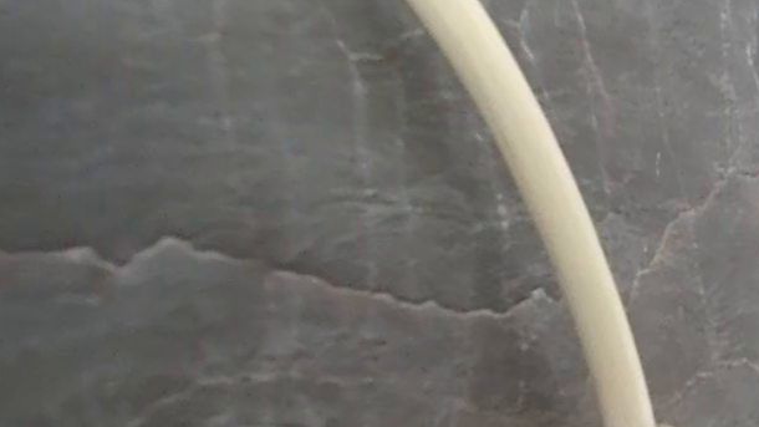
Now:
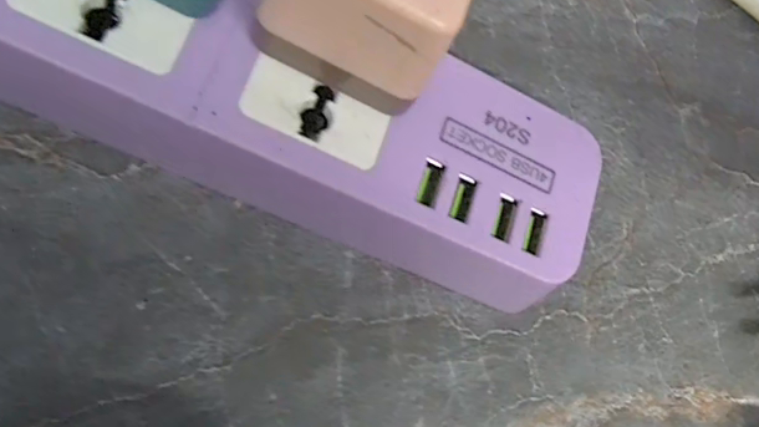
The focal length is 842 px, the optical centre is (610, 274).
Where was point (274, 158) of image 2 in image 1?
out of view
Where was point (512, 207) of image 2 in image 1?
out of view
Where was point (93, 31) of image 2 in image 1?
out of view
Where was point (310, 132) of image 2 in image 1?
out of view
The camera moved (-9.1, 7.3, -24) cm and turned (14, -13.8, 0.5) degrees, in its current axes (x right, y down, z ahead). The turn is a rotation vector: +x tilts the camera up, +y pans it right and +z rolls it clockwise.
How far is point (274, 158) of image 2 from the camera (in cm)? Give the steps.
Same point in image 1: out of view, so can't triangulate
Estimated depth ≈ 20.3 cm
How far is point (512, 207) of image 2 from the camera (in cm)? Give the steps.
Same point in image 1: out of view, so can't triangulate
Estimated depth ≈ 23.5 cm
